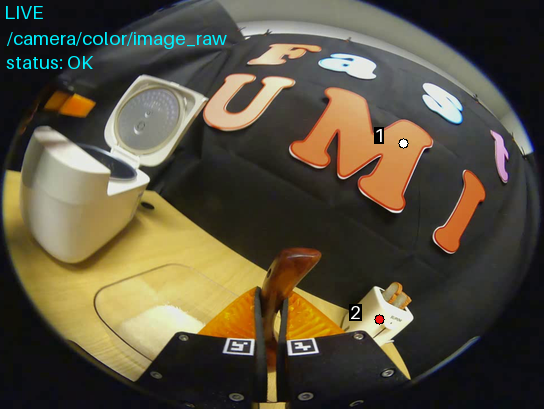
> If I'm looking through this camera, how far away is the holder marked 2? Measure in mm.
258 millimeters, roughly.
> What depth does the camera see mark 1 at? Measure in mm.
383 millimeters, roughly.
